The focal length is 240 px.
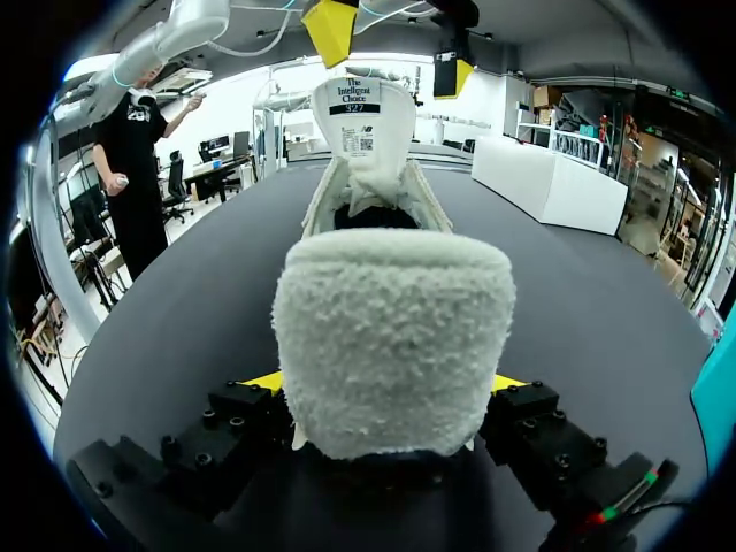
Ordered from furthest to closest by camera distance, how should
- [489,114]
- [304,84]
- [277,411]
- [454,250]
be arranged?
[489,114] > [304,84] > [277,411] > [454,250]

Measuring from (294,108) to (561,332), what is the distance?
198.9cm

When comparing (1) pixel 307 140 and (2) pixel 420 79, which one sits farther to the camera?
(1) pixel 307 140

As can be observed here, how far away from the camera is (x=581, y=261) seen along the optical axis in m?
0.278

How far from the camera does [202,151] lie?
278.4 centimetres

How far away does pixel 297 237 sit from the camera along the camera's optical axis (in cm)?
29.7

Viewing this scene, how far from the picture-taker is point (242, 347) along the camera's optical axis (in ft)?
0.494

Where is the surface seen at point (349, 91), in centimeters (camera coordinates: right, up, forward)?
(-2.2, 11.7, 11.2)

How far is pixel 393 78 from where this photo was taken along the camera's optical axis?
1.138m

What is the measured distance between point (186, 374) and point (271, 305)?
0.314ft

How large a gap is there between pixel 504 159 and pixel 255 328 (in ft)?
1.964

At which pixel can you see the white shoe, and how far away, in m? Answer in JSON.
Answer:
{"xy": [392, 346], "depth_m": 0.049}

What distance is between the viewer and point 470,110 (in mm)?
3375

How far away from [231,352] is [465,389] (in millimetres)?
163

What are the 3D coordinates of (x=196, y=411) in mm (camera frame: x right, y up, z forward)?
(-121, -82, 103)

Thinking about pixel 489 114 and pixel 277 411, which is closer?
pixel 277 411

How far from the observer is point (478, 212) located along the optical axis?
1.333ft

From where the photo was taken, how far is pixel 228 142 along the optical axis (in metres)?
3.519
